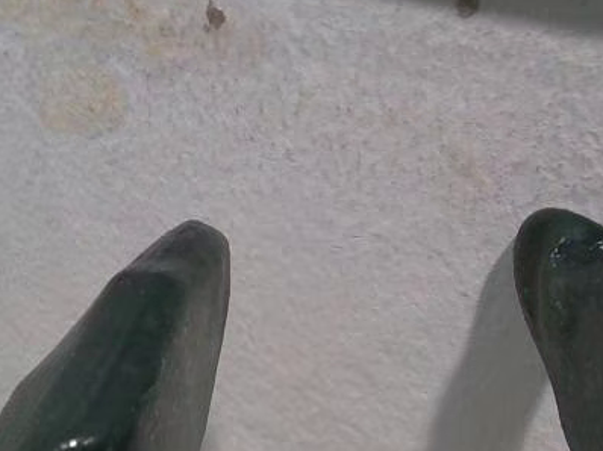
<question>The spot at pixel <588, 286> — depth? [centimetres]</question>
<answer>8.5 centimetres</answer>
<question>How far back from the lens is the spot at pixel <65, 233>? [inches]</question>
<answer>7.3 inches</answer>
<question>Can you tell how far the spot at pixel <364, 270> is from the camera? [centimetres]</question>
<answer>12.5 centimetres</answer>
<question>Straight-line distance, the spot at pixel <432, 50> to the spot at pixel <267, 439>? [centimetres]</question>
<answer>11.7 centimetres</answer>
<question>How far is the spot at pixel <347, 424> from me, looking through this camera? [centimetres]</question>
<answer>14.8 centimetres</answer>
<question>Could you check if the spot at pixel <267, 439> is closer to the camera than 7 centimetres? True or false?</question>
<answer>False</answer>
